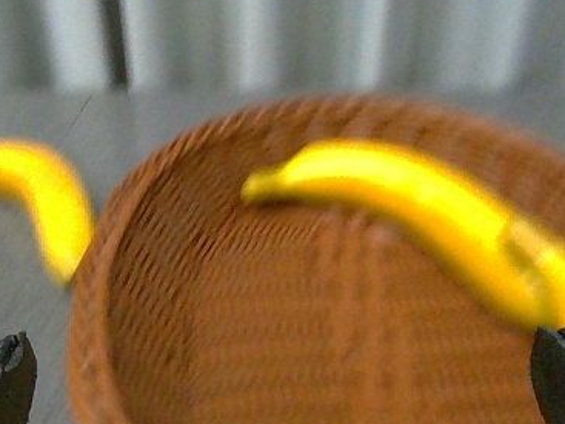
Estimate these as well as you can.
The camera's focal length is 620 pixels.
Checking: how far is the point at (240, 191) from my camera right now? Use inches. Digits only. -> 15.1
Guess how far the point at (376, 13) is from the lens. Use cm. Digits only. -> 60.0
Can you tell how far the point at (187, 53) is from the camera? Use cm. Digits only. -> 62.6
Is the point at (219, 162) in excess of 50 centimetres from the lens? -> No
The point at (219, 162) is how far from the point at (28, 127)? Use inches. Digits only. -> 9.7
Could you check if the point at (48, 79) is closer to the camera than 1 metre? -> Yes
